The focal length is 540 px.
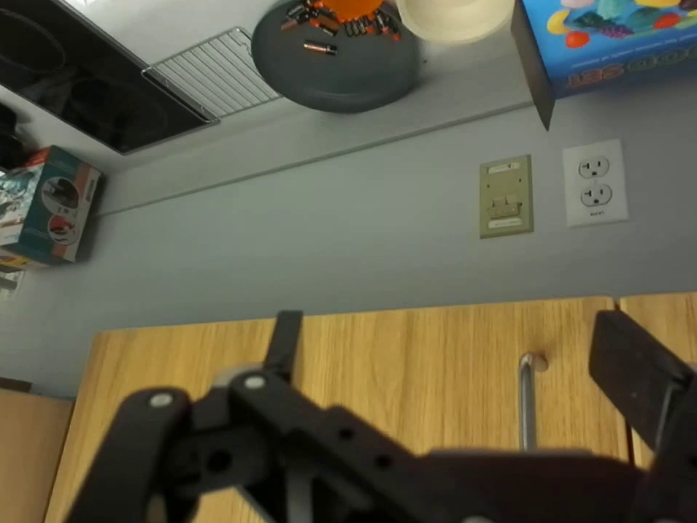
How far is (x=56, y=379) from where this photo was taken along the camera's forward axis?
1.18 metres

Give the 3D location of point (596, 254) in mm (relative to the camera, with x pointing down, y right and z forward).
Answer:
(-9, 306, 666)

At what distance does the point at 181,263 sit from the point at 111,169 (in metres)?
0.41

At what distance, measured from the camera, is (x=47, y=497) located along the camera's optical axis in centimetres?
47.7

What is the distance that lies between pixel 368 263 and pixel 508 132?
284 mm

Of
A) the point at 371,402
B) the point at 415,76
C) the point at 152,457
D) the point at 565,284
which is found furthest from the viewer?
the point at 415,76

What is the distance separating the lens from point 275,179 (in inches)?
40.24

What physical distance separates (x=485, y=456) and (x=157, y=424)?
6.1 centimetres

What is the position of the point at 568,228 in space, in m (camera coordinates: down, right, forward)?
(-0.042, 0.282, 0.693)

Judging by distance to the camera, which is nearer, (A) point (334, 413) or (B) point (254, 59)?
(A) point (334, 413)

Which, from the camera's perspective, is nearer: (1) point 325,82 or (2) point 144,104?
(1) point 325,82

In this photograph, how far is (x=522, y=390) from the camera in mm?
278

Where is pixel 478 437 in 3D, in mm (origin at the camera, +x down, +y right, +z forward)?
(94, 69, 288)

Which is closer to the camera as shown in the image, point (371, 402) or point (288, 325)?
point (288, 325)

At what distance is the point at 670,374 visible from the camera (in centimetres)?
12.6

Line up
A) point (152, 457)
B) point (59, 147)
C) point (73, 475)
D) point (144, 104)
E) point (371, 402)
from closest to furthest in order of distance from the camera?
point (152, 457), point (371, 402), point (73, 475), point (144, 104), point (59, 147)

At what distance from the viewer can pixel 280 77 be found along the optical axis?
871mm

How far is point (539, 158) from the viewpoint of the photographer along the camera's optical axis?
2.446 ft

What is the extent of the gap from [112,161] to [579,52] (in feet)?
3.51

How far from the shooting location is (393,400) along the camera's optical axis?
1.055ft

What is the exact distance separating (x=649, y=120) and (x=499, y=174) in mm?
193

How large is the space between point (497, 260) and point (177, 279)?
2.128ft

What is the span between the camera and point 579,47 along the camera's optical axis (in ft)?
1.86
